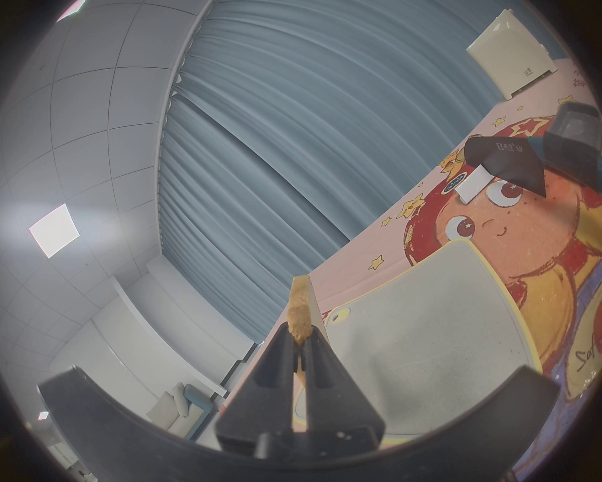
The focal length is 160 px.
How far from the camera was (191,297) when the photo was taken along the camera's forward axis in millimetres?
2814

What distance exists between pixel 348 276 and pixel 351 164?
77.5 centimetres

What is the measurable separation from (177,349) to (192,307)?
2.961ft

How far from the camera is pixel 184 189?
1.555 metres

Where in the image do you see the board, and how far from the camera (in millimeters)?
(427, 339), 109 millimeters

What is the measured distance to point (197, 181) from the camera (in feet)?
4.603

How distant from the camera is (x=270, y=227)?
4.300 ft

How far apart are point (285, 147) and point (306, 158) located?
172 mm

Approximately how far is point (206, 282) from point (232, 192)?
1.875 meters

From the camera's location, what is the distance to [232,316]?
268.3 cm

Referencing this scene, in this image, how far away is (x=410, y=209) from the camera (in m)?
0.324

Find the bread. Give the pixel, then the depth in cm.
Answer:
(301, 307), 9.1 cm

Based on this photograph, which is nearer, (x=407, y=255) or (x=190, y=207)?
(x=407, y=255)

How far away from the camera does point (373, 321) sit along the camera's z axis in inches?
7.41

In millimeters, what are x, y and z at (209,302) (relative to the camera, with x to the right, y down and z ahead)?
(-1836, 1231, 2875)

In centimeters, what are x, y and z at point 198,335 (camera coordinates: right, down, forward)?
(-201.2, 185.0, 258.2)

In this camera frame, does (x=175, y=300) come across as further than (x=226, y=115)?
Yes

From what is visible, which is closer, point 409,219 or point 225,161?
point 409,219

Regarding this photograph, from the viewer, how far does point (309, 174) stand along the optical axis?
995mm
